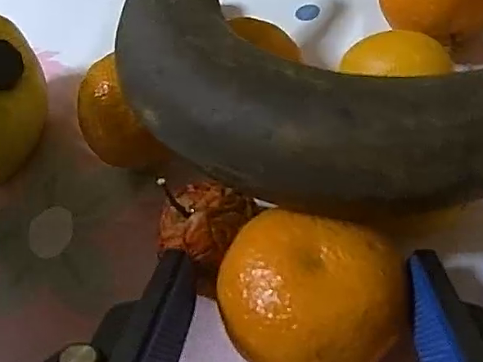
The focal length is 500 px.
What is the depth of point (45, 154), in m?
0.186
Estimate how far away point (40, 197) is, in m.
0.173
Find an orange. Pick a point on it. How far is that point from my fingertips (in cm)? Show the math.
Where the fingertips would meet: at (304, 268), depth ~ 12.9 cm
Orange: at (313, 291), depth ~ 10.1 cm
Ahead = object depth - fingertip depth = 10.1 - 12.9 = -2.8 cm
Right of the fingertips ~ 0.2 cm
Down from the fingertips ~ -0.3 cm
Total distance = sqrt(ahead**2 + right**2 + down**2) = sqrt((-2.8)**2 + 0.2**2 + (-0.3)**2) = 2.8 cm
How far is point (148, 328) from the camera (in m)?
0.082
